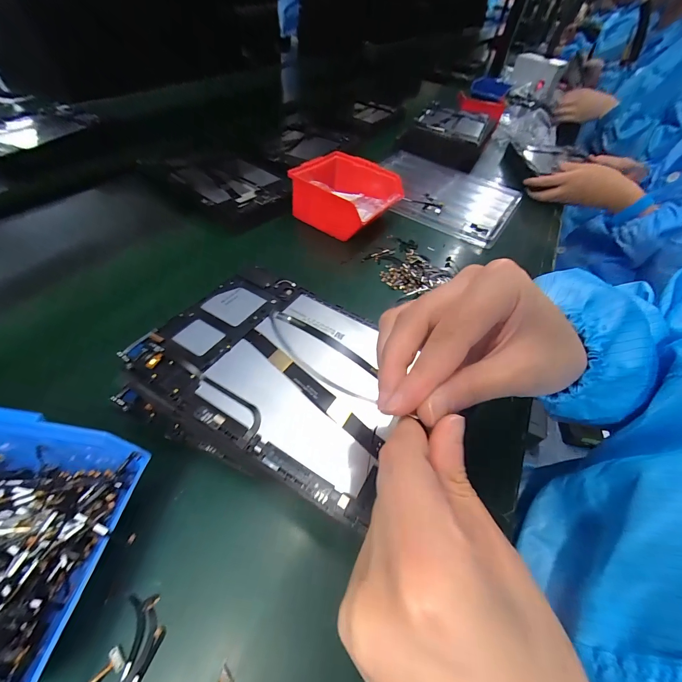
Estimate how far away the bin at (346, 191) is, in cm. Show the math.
Endpoints: (292, 196), (403, 196)
Physical span ≈ 16.9 cm
Apparent span = 403 - 292 = 111 px
Focal length ≈ 320 px
Depth = focal length * physical span / apparent span = 320 * 16.9 / 111 = 48.7 cm
